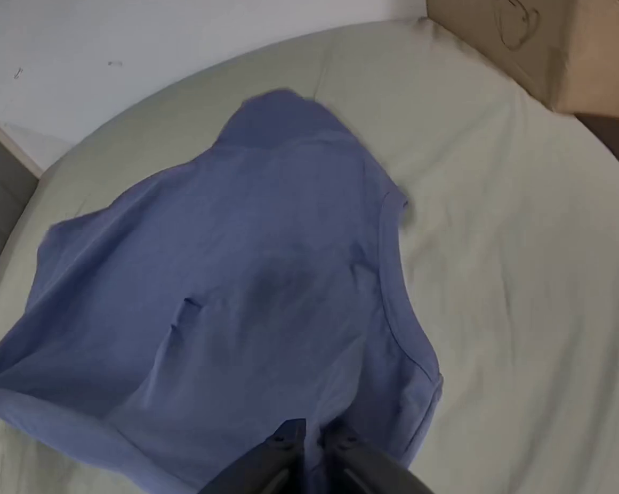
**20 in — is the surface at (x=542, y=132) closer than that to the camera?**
yes

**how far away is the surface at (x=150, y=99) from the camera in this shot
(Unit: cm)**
79.6 cm

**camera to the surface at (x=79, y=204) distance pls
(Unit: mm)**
541 mm

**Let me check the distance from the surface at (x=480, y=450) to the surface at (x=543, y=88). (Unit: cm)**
51.8 cm

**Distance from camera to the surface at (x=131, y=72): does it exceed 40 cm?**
yes

